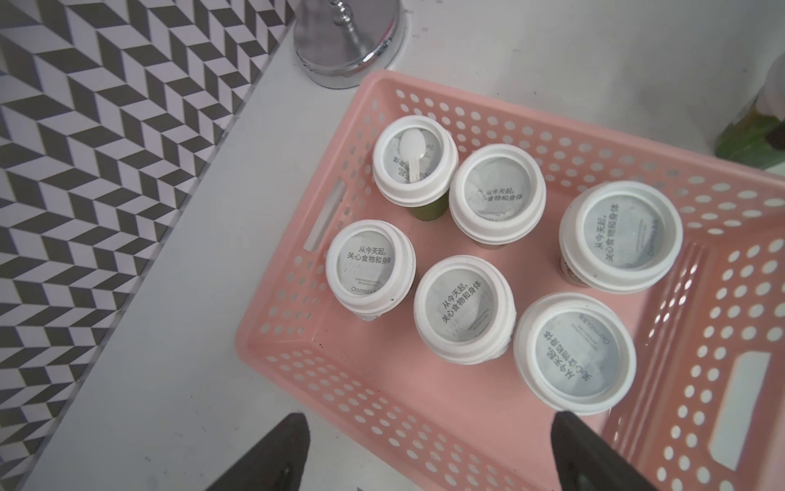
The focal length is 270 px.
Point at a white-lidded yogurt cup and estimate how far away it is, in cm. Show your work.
Position in the image: (573, 348)
Edges: (529, 387), (620, 319)
Span in the image = √((620 − 529)² + (387 − 319)²) = 114 px
True span ≈ 6.9 cm
Distance = focal length × true span ÷ span in the image = 270 × 6.9 ÷ 114 = 16.3 cm
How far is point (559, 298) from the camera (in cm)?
18.5
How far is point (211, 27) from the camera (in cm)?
34.1
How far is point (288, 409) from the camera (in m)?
0.279
